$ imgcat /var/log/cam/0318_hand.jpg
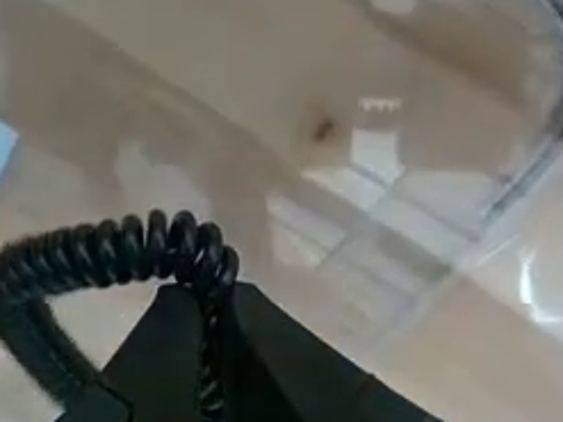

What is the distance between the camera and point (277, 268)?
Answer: 16.4 cm
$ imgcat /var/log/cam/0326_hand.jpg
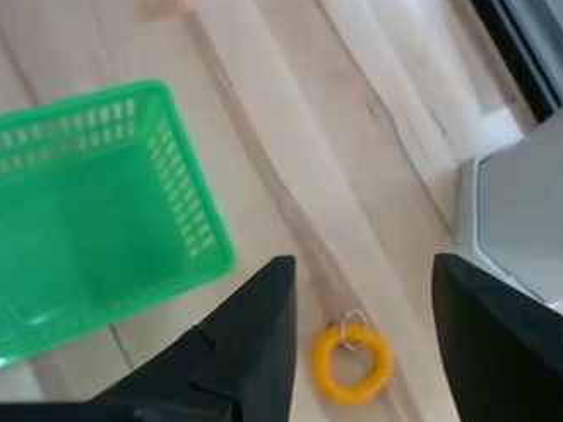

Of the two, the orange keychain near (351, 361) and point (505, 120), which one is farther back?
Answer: Point (505, 120)
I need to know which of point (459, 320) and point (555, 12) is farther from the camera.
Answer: Point (555, 12)
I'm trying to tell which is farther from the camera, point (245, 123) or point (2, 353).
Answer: Point (245, 123)
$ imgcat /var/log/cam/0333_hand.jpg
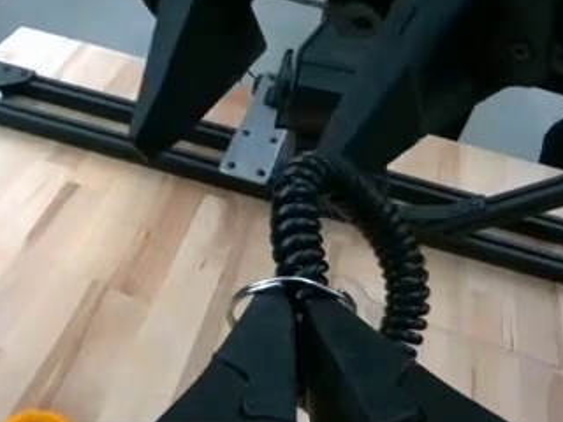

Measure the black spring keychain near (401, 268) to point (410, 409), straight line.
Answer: 6.3 cm
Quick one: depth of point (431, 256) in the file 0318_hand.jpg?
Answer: 16.4 cm
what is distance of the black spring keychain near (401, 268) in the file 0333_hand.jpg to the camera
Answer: 12.5 cm
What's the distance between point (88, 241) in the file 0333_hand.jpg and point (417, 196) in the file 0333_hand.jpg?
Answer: 32.6 cm
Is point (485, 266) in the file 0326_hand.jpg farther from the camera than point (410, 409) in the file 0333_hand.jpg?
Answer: Yes
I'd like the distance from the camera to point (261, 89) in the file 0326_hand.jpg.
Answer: 38.2 cm
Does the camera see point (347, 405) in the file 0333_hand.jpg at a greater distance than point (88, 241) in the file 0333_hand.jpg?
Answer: No
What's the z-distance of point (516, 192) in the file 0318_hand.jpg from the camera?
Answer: 16.0 cm
